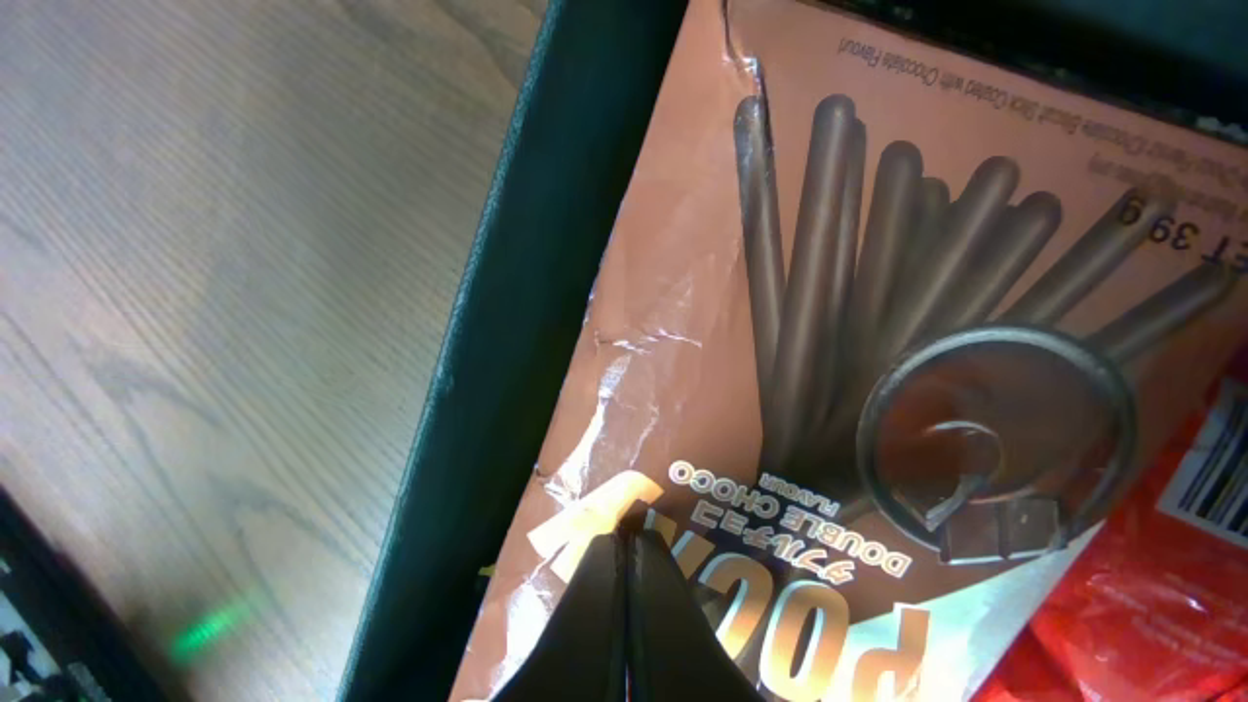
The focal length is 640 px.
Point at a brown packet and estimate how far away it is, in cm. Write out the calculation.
Position in the image: (899, 519)
Edge pixels: (584, 332), (1104, 513)
Size in the image = √((1104 − 584)² + (513 − 332)²) = 551 px
Actual size ≈ 8.1 cm
Distance from the camera = focal length × actual size / size in the image = 640 × 8.1 / 551 = 9.4 cm
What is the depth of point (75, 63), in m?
0.268
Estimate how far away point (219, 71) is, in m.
0.226
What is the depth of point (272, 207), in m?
0.228
